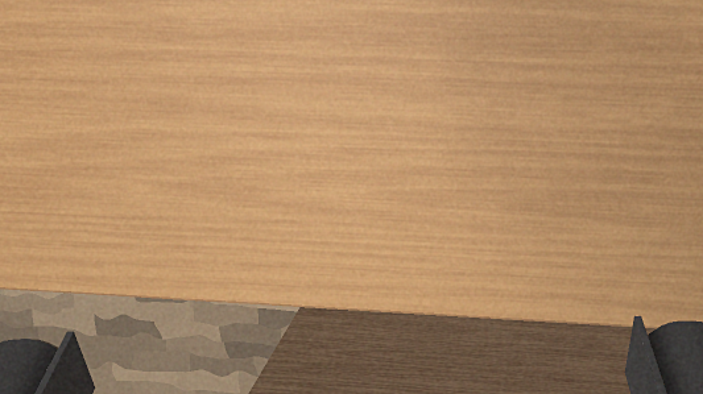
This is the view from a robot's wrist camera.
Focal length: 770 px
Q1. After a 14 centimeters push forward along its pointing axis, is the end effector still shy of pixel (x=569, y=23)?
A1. yep

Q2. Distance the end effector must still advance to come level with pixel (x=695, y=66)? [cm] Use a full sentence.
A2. The forward offset of pixel (x=695, y=66) from the gripper's fingertips along the approach axis is 21 centimeters.

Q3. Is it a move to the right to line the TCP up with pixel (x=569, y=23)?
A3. yep

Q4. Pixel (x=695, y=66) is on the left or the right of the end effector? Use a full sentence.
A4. From the hand's current position, pixel (x=695, y=66) is to the right.

